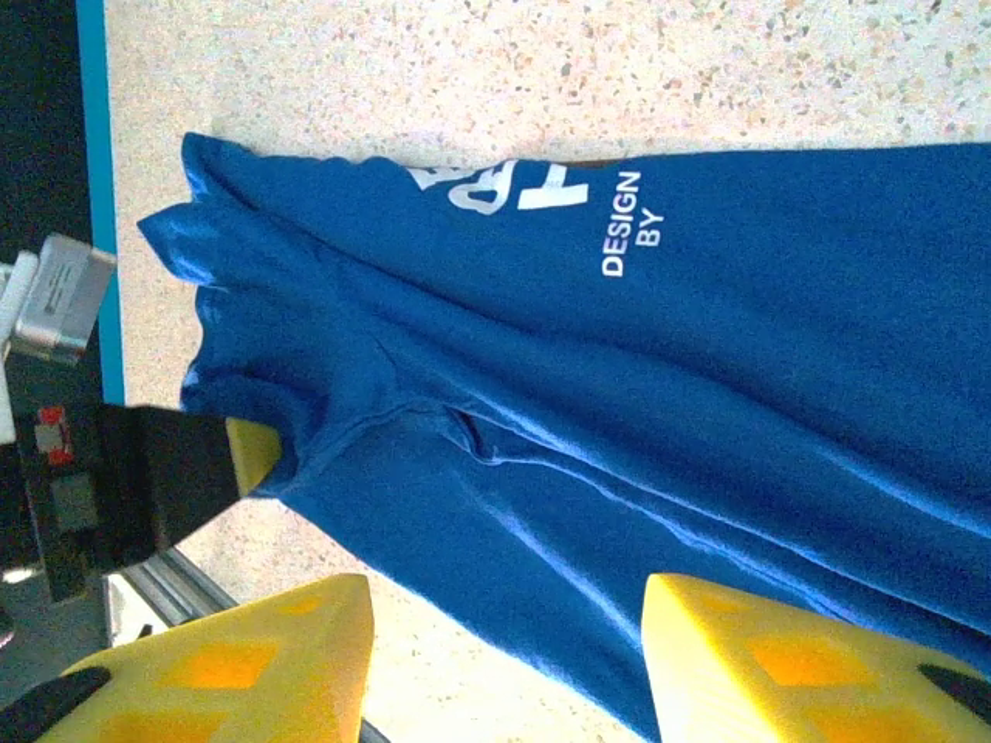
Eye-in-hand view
1. Which side would I find the blue cloth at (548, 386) on relative to my fingers, left or right?
right
2. How much more must the gripper move forward for its fingers to be level with the blue cloth in inches? Number only.
4.9
